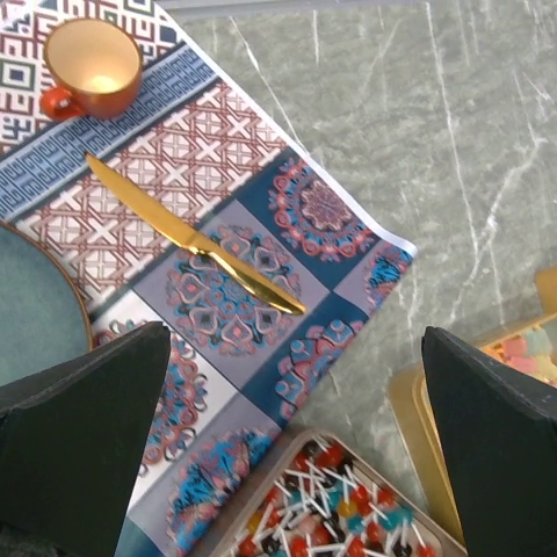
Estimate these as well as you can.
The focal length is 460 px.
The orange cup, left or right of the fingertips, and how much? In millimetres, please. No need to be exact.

155 millimeters left

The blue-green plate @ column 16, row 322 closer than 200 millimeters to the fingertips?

no

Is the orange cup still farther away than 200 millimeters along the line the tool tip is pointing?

yes

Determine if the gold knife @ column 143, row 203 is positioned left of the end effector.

yes

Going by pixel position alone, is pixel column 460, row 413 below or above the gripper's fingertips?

below

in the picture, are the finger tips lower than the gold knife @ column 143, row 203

yes

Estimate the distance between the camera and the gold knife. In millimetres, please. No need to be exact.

about 365 millimeters

